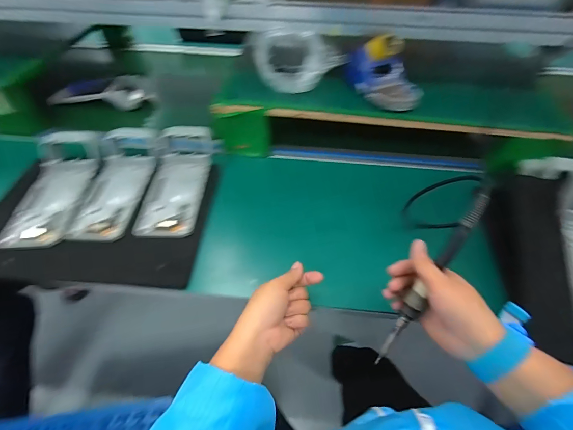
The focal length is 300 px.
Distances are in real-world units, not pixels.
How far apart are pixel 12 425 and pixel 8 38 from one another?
0.930m

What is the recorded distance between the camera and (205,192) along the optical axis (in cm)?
50.8

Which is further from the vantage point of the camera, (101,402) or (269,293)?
(101,402)

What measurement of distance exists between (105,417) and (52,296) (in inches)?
21.76

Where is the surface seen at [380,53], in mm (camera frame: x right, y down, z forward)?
(158, -271, 505)

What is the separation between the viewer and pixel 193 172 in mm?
526

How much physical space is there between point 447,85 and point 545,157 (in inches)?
9.66

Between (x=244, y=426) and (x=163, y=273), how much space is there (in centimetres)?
21.8

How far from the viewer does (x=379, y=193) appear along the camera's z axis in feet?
2.610

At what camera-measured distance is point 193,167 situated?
532mm

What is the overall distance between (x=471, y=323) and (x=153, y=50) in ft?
3.540

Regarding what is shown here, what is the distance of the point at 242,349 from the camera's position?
29.1cm

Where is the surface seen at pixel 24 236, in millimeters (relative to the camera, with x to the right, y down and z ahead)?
(-386, 32, 444)

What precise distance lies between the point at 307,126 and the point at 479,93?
0.413 meters

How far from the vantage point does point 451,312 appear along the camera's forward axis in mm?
281

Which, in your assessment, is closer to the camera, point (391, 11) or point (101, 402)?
point (391, 11)

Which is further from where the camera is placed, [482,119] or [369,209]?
[369,209]

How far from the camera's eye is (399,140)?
761 mm

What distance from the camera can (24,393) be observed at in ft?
2.746

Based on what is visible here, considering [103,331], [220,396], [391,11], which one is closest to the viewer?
[220,396]

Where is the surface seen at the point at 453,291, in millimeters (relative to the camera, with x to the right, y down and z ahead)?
(160, 73, 287)

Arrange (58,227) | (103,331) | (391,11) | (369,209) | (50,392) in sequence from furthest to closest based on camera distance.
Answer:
(103,331) > (50,392) > (369,209) > (391,11) > (58,227)

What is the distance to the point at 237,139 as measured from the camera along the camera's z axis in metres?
0.574
